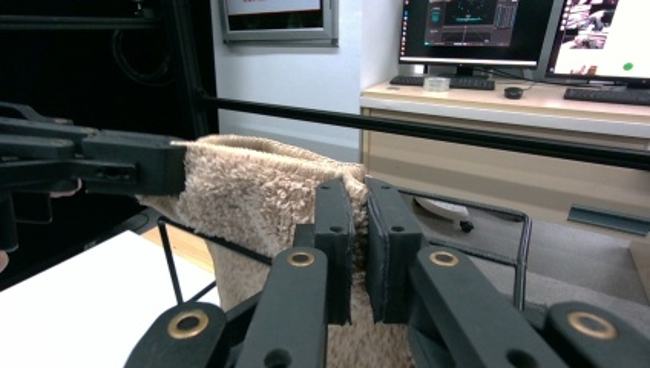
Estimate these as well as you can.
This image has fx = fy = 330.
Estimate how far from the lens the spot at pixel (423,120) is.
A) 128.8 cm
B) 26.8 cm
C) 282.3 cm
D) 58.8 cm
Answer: A
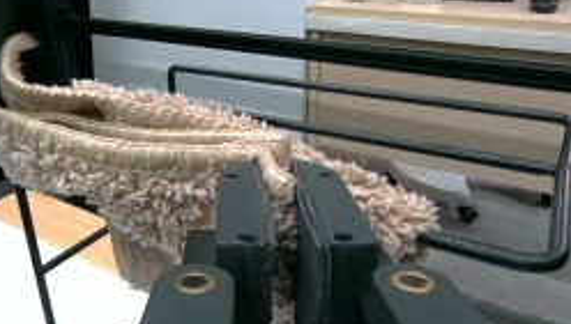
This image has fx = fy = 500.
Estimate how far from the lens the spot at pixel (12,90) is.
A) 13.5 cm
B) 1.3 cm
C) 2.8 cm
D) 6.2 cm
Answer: A
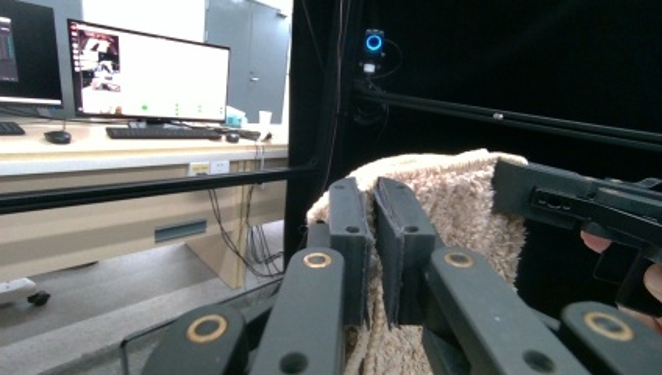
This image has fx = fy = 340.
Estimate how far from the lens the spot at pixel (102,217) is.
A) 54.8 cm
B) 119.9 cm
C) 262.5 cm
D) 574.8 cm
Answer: B
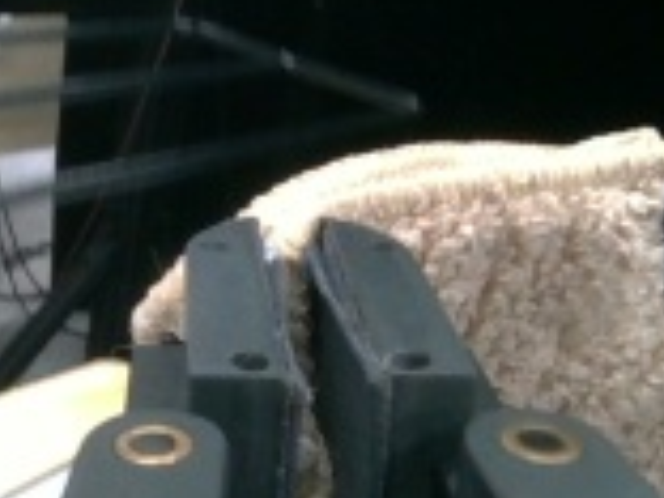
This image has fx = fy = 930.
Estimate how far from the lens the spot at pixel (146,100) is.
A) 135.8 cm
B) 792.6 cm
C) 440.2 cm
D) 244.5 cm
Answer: A
